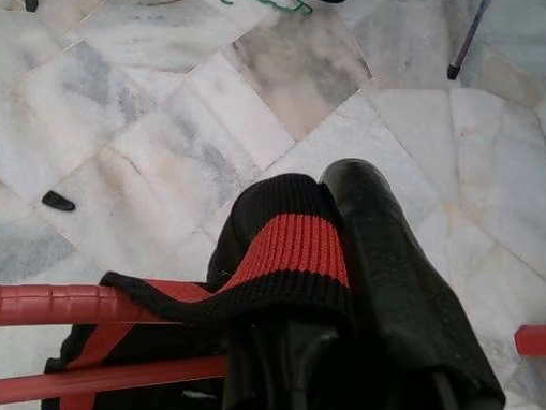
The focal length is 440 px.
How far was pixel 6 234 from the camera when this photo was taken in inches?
31.66

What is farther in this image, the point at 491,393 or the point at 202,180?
the point at 202,180

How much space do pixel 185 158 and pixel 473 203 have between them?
644mm

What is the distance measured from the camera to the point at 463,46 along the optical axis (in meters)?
1.079

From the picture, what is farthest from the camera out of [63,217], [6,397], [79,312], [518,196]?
[518,196]

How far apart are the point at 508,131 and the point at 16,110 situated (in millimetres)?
1146

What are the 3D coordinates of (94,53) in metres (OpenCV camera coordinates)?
(-0.419, -0.357, 1.000)

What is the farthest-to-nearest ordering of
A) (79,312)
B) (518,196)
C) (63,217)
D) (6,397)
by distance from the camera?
1. (518,196)
2. (63,217)
3. (6,397)
4. (79,312)

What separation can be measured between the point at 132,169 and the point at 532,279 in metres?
0.871

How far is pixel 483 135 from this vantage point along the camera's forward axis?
1067 mm

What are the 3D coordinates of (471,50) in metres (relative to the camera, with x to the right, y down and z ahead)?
(0.529, -0.411, 1.184)

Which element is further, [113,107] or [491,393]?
[113,107]

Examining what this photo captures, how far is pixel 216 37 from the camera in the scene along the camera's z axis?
3.514 ft

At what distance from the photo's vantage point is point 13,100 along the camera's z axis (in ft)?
3.026

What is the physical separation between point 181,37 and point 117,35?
6.04 inches

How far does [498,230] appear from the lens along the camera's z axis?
0.964 metres

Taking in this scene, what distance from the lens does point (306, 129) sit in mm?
997

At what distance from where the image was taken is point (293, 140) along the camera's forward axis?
0.979m

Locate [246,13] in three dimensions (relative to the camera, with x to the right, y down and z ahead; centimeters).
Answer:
(-7.0, -49.4, 112.0)

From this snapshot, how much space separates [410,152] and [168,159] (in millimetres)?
547

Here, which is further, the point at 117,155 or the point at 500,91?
the point at 500,91

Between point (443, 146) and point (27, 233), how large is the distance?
36.31 inches

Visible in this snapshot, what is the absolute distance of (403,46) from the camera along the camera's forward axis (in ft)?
3.786
